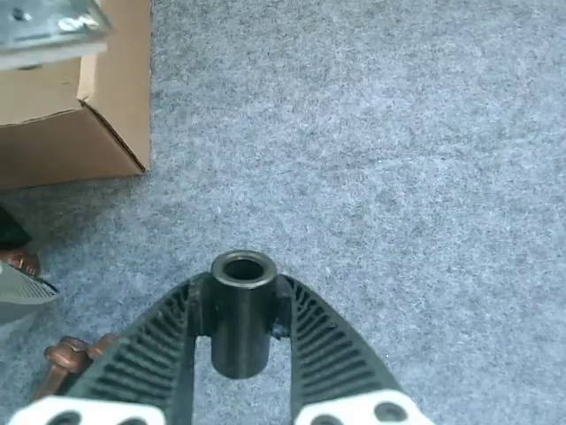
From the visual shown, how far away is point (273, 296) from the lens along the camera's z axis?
0.114 m

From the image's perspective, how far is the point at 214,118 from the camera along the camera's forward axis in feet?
0.732

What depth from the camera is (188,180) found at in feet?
0.692

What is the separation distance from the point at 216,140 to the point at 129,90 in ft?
0.161

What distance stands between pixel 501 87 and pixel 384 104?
65 mm

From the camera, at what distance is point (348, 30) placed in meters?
0.239

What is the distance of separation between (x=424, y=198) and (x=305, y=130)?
0.232 ft

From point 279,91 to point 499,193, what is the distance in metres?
0.126

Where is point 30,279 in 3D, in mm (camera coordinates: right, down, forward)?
(-105, 31, 172)

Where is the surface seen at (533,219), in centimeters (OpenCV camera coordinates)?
(12.4, 0.6, 19.4)

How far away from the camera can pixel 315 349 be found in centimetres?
9.2

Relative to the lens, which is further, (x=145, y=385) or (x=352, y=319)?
(x=352, y=319)

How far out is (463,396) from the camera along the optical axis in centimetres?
16.9

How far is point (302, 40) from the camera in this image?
0.238 m

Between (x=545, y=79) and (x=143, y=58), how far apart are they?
222mm

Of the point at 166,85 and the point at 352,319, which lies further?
the point at 166,85

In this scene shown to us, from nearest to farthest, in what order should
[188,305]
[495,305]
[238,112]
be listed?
[188,305]
[495,305]
[238,112]

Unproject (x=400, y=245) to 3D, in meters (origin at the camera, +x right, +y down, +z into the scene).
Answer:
(0.060, 0.019, 0.193)

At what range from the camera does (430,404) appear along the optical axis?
0.554 ft

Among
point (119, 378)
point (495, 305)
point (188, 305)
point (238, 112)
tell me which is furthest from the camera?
point (238, 112)

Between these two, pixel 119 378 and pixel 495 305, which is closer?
pixel 119 378

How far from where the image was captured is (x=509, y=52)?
22.8 cm

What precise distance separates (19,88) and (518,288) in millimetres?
288
